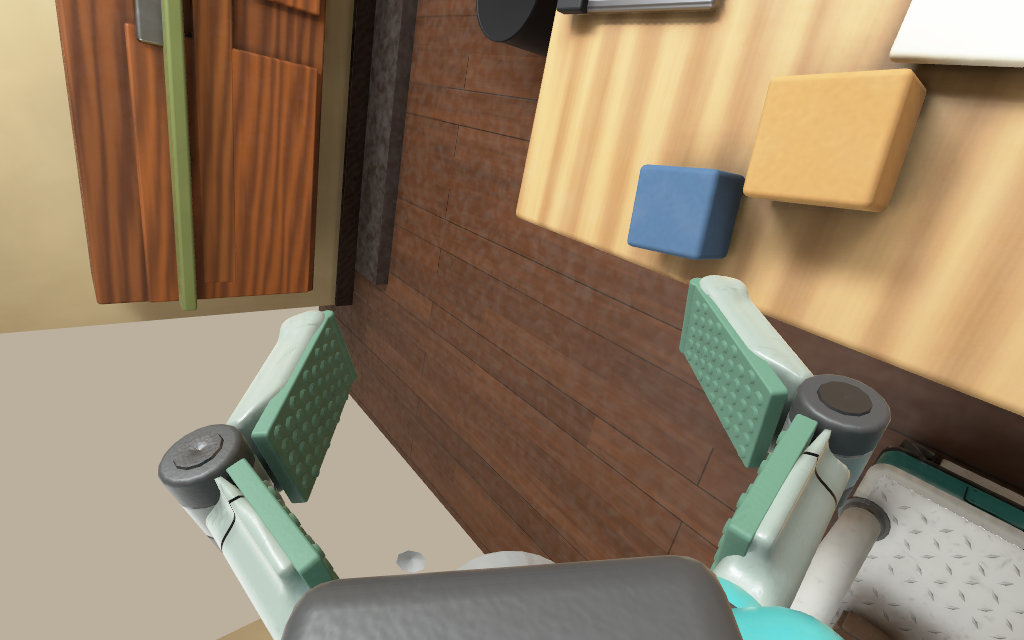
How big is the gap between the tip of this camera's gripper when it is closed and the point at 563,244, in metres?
1.487

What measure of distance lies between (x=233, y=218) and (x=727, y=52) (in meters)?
1.985

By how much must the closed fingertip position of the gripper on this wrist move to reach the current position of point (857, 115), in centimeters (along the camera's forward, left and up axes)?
(15.4, -21.1, 12.7)

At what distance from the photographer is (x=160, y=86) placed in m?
1.596

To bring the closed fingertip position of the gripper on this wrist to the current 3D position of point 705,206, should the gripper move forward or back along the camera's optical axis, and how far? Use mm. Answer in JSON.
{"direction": "forward", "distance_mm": 230}

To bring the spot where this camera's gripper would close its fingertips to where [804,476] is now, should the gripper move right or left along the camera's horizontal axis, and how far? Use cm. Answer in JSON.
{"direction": "right", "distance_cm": 4.7}

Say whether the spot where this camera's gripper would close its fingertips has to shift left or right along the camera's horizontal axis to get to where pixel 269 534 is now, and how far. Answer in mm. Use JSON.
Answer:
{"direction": "left", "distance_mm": 40}

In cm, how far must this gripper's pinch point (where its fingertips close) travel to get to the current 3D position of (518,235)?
164.0

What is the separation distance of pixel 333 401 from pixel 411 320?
90.62 inches

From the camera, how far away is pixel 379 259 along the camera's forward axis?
95.78 inches

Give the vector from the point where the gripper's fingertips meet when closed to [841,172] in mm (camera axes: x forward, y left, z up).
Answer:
(163, -207, 95)

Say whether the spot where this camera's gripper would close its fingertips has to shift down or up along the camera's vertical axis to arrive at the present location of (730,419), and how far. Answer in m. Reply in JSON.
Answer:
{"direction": "down", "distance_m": 0.021}

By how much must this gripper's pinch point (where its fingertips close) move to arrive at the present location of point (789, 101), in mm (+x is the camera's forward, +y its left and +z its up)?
(180, -184, 148)

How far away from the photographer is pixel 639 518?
1.481m

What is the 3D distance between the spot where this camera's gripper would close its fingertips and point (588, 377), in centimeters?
147.0

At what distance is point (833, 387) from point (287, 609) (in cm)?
10.2

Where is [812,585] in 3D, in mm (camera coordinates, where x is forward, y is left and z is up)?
(631, -399, -352)

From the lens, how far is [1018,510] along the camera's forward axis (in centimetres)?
75.1

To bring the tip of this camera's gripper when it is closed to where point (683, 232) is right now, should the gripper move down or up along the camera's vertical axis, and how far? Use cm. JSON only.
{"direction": "up", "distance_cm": 7.2}

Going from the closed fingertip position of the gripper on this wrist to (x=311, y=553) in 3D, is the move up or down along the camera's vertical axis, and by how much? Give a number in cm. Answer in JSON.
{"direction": "down", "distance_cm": 3.4}
